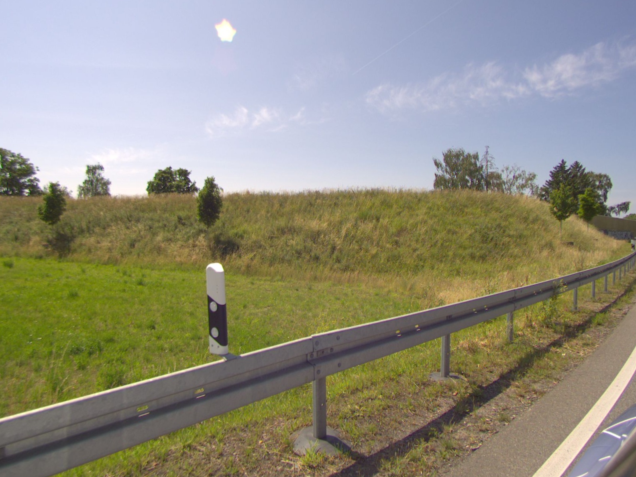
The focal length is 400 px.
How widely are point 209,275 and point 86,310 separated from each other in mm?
12886

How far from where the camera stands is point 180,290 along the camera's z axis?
20209 millimetres

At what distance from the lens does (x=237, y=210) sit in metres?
36.4

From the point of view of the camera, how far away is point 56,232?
3579cm

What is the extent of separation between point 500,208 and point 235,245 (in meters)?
23.7

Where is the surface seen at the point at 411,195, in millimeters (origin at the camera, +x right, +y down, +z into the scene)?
(8330, -3715, 35995)

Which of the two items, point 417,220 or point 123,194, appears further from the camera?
point 123,194

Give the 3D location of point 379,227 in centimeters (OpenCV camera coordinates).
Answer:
(480, -79, 3149)

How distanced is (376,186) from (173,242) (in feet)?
61.6

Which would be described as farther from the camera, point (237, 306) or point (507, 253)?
point (507, 253)

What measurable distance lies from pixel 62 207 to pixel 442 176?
66.5 meters

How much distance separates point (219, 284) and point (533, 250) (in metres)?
24.4

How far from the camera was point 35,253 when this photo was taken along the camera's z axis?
110ft

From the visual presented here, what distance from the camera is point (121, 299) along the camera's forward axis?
1768 cm

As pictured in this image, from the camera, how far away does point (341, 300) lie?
19.4 meters

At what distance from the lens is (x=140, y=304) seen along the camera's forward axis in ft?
54.8

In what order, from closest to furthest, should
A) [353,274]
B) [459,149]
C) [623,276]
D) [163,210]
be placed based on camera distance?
[623,276]
[353,274]
[163,210]
[459,149]

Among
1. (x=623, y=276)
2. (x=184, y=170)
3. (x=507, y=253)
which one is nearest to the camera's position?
(x=623, y=276)

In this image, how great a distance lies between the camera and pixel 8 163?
56.7 meters

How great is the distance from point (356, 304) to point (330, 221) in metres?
14.7

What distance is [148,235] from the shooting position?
34.5 m

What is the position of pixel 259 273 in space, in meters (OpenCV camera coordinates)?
(-4.20, 2.40, 28.12)
